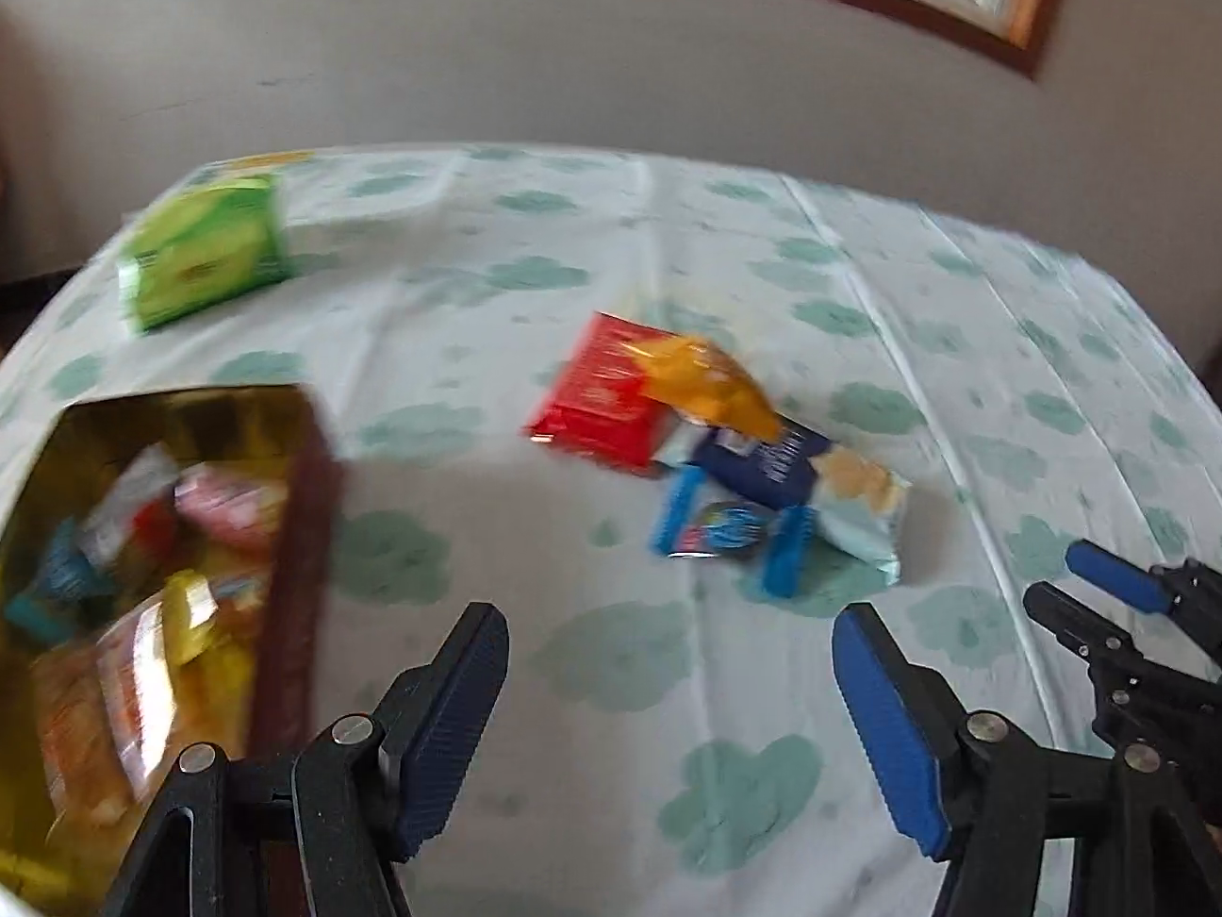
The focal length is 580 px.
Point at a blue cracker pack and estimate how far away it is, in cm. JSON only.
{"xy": [857, 510], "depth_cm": 26.2}
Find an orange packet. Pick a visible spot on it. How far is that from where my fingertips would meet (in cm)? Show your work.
Where the fingertips would meet: at (672, 614), depth ~ 13.1 cm
Orange packet: at (711, 388), depth ~ 26.8 cm
Forward = object depth - fingertip depth = 26.8 - 13.1 = 13.7 cm
Right of the fingertips ~ 1.8 cm
Down from the fingertips ~ -6.9 cm
Total distance = sqrt(forward**2 + right**2 + down**2) = sqrt(13.7**2 + 1.8**2 + (-6.9)**2) = 15.4 cm
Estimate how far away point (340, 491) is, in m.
0.234
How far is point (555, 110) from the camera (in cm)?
104.5
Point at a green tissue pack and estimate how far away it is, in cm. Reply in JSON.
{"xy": [202, 256], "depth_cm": 28.1}
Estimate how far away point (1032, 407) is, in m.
0.381
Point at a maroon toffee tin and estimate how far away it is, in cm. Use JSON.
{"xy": [298, 567], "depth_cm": 18.1}
